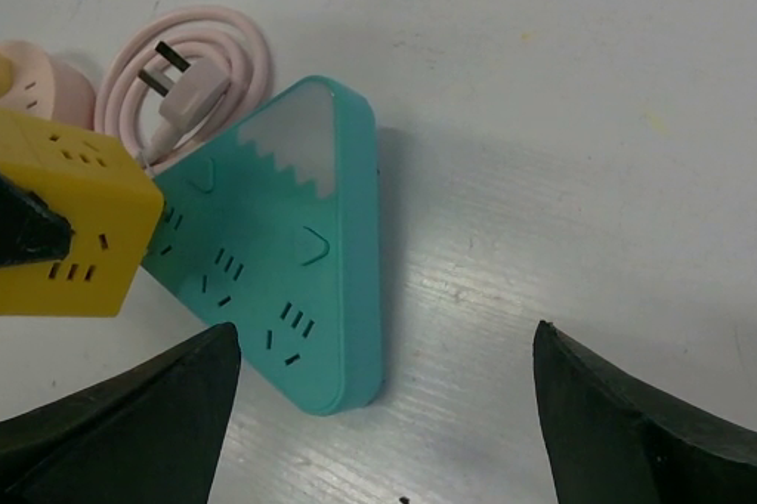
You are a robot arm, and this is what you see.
[request] would 10 cm of forward travel leave the gripper short of the teal mountain-shaped power strip at (265, 244)
a) No b) Yes
[reply] a) No
[request] sideways offset the yellow cube socket at (85, 175) vs gripper
a) right by 10.8 cm b) left by 10.8 cm
[reply] b) left by 10.8 cm
[request] how far ahead along the gripper direction is the yellow cube socket at (85, 175)
a) 10.5 cm b) 5.0 cm c) 7.3 cm
[reply] c) 7.3 cm
